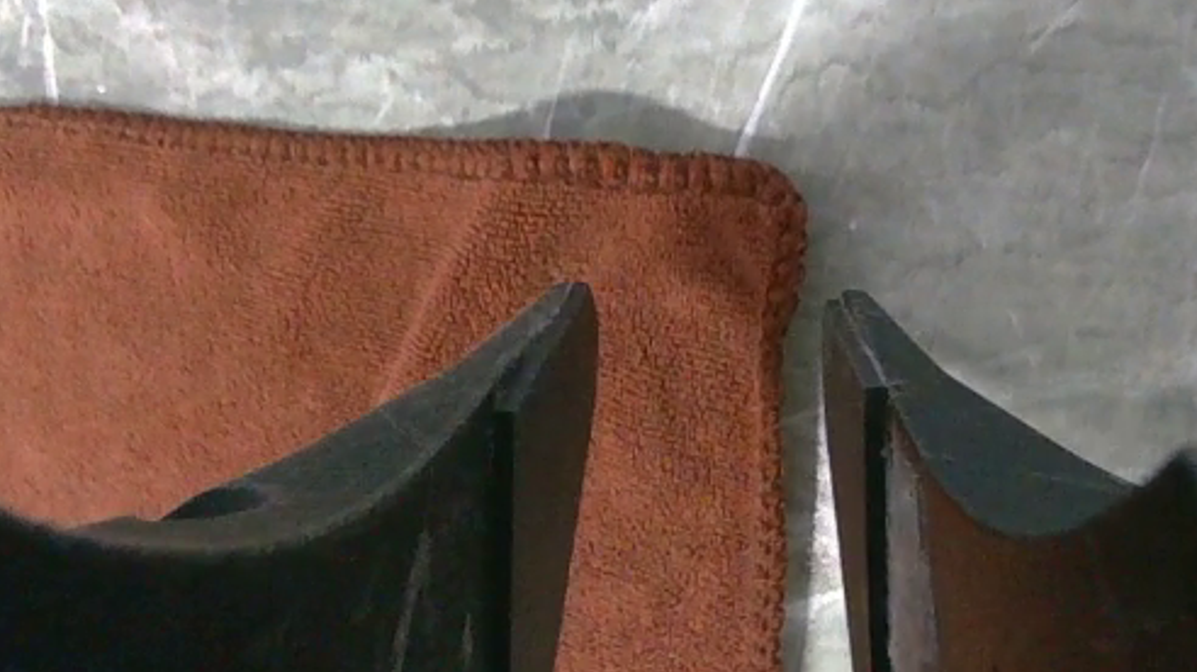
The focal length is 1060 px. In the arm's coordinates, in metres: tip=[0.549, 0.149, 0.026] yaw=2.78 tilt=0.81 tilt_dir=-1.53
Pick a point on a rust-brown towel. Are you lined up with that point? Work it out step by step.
Rust-brown towel: at (52, 308)
Where the gripper would land if lowered vertically: (741, 294)
Gap right in the picture ≈ -0.160 m
Gap up in the picture ≈ -0.019 m
Picture right, in the arm's axes = (cos(yaw), sin(yaw)) = (cos(2.78), sin(2.78)) = (-0.935, 0.354)
Picture up, in the arm's axes = (-sin(yaw), cos(yaw)) = (-0.354, -0.935)
Move = gap right · picture right + gap up · picture up = -0.160 · (-0.935, 0.354) + (-0.019) · (-0.354, -0.935) = (0.156, -0.039) m
Target = tip + move = (0.549, 0.149) + (0.156, -0.039) = (0.705, 0.110) m
Distance to move = √(0.156² + (-0.039)²) = 0.161 m
Lined up (within 0.02 m)? 0.161 ≥ 0.02, so no
